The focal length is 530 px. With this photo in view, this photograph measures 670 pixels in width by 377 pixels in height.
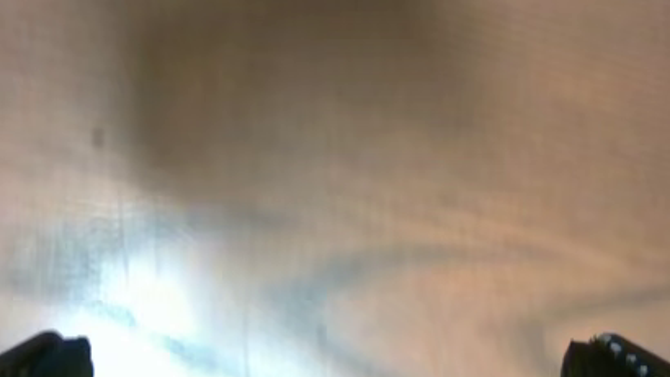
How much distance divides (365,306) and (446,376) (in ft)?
0.174

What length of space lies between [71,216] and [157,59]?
0.068 metres

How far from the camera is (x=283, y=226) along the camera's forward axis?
0.220 meters

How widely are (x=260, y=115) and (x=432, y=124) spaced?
7.3cm

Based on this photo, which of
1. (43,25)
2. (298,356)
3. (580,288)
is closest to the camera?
(43,25)

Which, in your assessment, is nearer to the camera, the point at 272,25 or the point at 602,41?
the point at 272,25

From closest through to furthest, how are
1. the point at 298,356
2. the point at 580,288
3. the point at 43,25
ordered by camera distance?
the point at 43,25 < the point at 298,356 < the point at 580,288

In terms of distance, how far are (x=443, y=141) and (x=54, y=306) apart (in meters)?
0.171

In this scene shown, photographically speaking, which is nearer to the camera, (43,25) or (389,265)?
(43,25)

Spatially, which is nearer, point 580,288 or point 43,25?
point 43,25

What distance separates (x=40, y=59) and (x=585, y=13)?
0.230 meters

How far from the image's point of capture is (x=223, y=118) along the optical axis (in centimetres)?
21.0

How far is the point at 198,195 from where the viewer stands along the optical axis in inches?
8.31

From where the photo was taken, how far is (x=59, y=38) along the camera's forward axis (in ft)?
0.636

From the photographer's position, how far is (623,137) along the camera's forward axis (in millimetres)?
250

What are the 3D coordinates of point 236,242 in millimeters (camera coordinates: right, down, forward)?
(-40, 22, 216)

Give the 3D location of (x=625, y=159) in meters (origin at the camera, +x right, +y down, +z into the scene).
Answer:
(0.138, -0.014, 0.252)

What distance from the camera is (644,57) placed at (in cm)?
24.8

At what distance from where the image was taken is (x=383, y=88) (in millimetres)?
222

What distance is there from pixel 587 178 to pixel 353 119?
116 millimetres

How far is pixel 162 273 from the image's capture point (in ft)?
0.693

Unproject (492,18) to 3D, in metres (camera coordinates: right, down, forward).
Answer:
(0.069, -0.074, 0.229)

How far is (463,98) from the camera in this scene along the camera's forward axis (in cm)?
23.0
